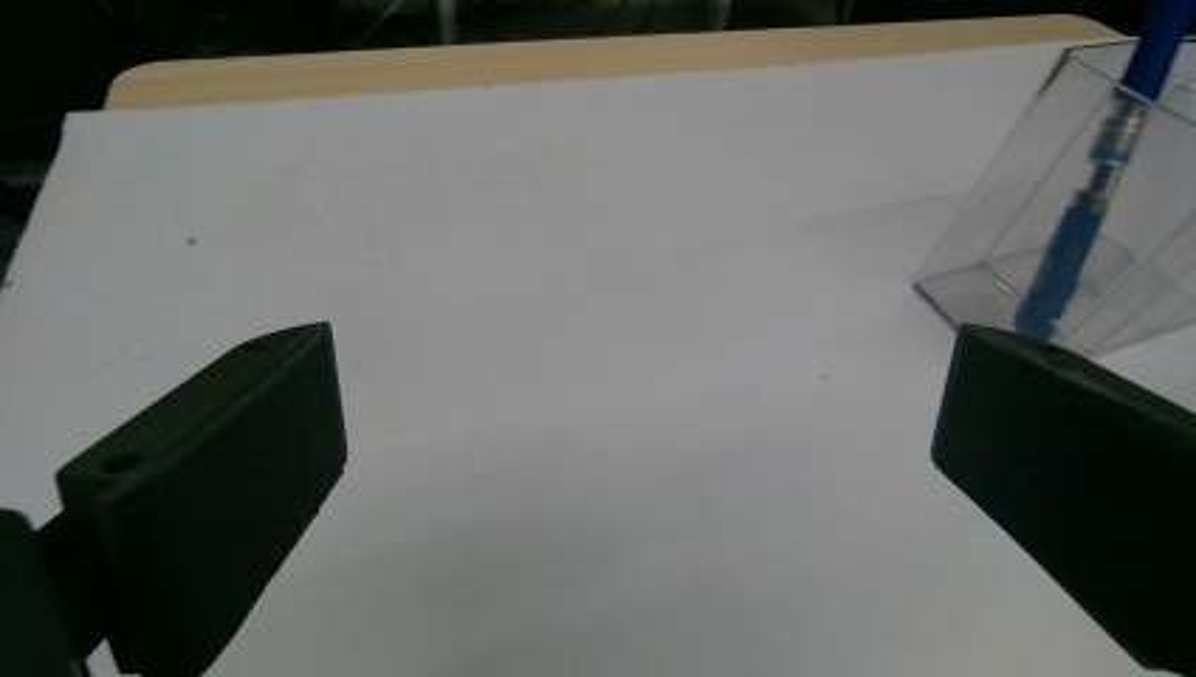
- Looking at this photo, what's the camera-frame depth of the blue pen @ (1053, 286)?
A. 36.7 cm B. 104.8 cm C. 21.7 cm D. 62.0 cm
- C. 21.7 cm
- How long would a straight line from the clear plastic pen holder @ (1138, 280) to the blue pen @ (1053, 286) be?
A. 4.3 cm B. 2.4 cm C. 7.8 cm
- B. 2.4 cm
